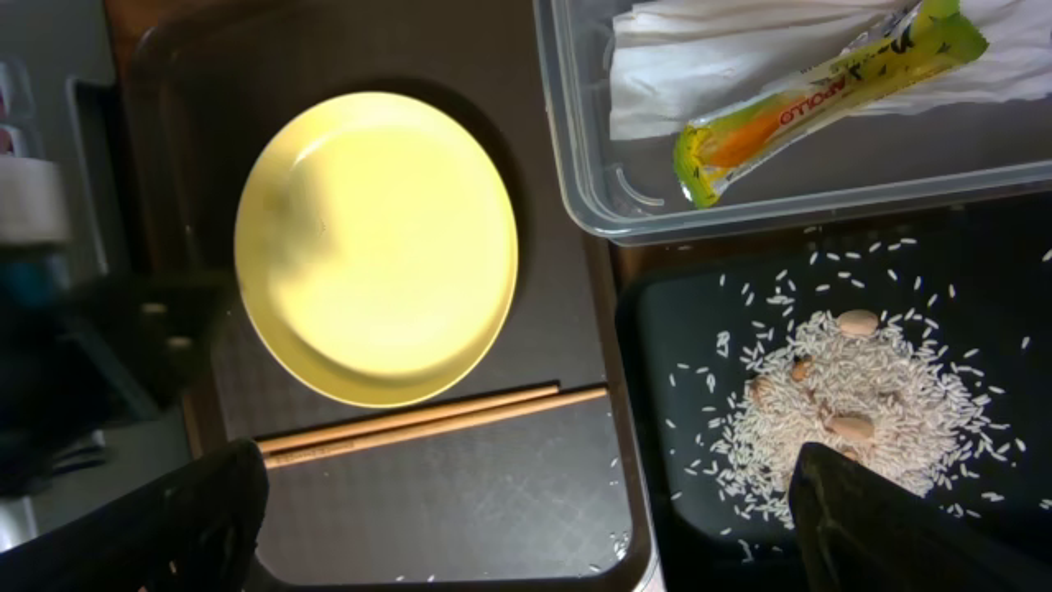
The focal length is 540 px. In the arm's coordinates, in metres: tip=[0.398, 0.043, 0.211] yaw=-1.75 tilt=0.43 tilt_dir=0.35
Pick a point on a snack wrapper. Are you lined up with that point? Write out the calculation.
Snack wrapper: pixel (932, 41)
Going straight down, the gripper lands at: (608, 335)
Offset right in the picture ≈ 0.139 m
Offset up in the picture ≈ 0.136 m
Picture right, in the arm's axes = (cos(yaw), sin(yaw)) = (cos(-1.75), sin(-1.75)) = (-0.178, -0.984)
Picture up, in the arm's axes = (-sin(yaw), cos(yaw)) = (0.984, -0.178)
Move = offset right × picture right + offset up × picture up = 0.139 × (-0.178, -0.984) + 0.136 × (0.984, -0.178) = (0.109, -0.161) m
Goal = tip + move = (0.398, 0.043) + (0.109, -0.161) = (0.507, -0.118) m
Length of the move = √(0.109² + (-0.161)²) = 0.194 m
Lined up (within 0.02 m)? 0.194 ≥ 0.02, so no
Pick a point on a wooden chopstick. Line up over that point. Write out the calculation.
Wooden chopstick: pixel (516, 410)
Going straight down, the gripper lands at: (608, 335)
Offset right in the picture ≈ -0.054 m
Offset up in the picture ≈ -0.046 m
Picture right, in the arm's axes = (cos(yaw), sin(yaw)) = (cos(-1.75), sin(-1.75)) = (-0.178, -0.984)
Picture up, in the arm's axes = (-sin(yaw), cos(yaw)) = (0.984, -0.178)
Move = offset right × picture right + offset up × picture up = -0.054 × (-0.178, -0.984) + (-0.046) × (0.984, -0.178) = (-0.036, 0.061) m
Goal = tip + move = (0.398, 0.043) + (-0.036, 0.061) = (0.362, 0.104) m
Length of the move = √((-0.036)² + 0.061²) = 0.071 m
Lined up to begin with (within 0.02 m)? 0.071 ≥ 0.02, so no
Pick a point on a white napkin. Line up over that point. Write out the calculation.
White napkin: pixel (702, 50)
Going straight down, the gripper lands at: (608, 335)
Offset right in the picture ≈ 0.046 m
Offset up in the picture ≈ 0.144 m
Picture right, in the arm's axes = (cos(yaw), sin(yaw)) = (cos(-1.75), sin(-1.75)) = (-0.178, -0.984)
Picture up, in the arm's axes = (-sin(yaw), cos(yaw)) = (0.984, -0.178)
Move = offset right × picture right + offset up × picture up = 0.046 × (-0.178, -0.984) + 0.144 × (0.984, -0.178) = (0.134, -0.071) m
Goal = tip + move = (0.398, 0.043) + (0.134, -0.071) = (0.532, -0.028) m
Length of the move = √(0.134² + (-0.071)²) = 0.152 m
Lined up to begin with (within 0.02 m)? 0.152 ≥ 0.02, so no
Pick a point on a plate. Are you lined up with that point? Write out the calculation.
Plate: pixel (378, 244)
Going straight down, the gripper lands at: (608, 335)
Offset right in the picture ≈ -0.140 m
Offset up in the picture ≈ 0.052 m
Picture right, in the arm's axes = (cos(yaw), sin(yaw)) = (cos(-1.75), sin(-1.75)) = (-0.178, -0.984)
Picture up, in the arm's axes = (-sin(yaw), cos(yaw)) = (0.984, -0.178)
Move = offset right × picture right + offset up × picture up = -0.140 × (-0.178, -0.984) + 0.052 × (0.984, -0.178) = (0.076, 0.129) m
Goal = tip + move = (0.398, 0.043) + (0.076, 0.129) = (0.474, 0.172) m
Length of the move = √(0.076² + 0.129²) = 0.150 m
Lined up (within 0.02 m)? 0.150 ≥ 0.02, so no
